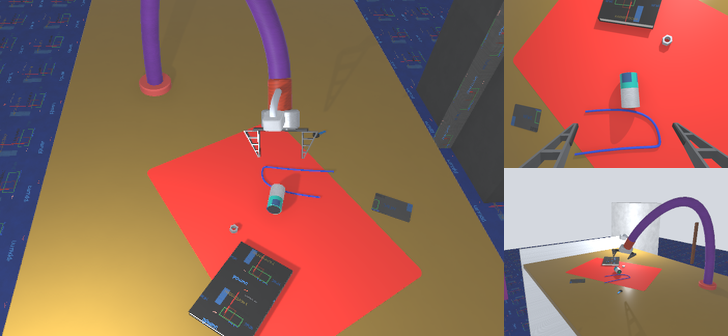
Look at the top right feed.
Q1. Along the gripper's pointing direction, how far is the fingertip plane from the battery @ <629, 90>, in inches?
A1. 3.3 in.

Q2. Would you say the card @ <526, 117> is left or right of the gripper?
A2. Left.

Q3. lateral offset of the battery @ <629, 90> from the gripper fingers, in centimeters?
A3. Right 1.4 cm.

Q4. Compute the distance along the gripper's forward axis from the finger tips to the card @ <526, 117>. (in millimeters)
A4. 129 mm.

